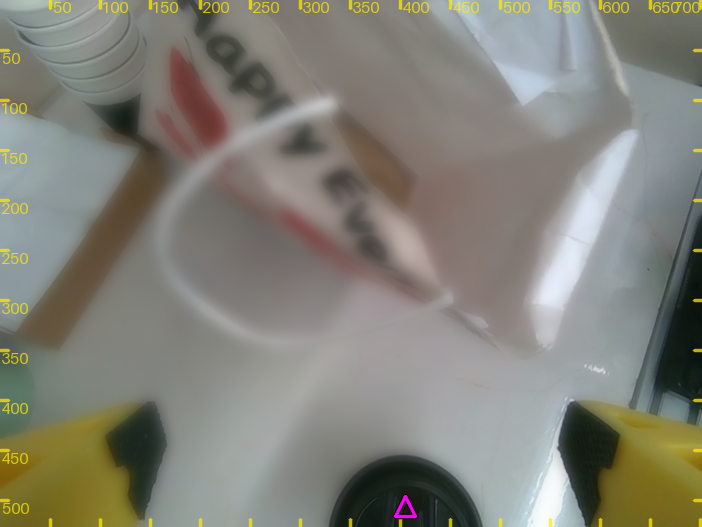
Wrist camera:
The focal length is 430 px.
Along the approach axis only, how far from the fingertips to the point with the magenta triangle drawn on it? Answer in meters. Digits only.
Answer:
0.089
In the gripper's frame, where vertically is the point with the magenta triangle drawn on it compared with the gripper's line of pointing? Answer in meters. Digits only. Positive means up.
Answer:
-0.156
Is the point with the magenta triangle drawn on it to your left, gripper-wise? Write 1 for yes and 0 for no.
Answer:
0
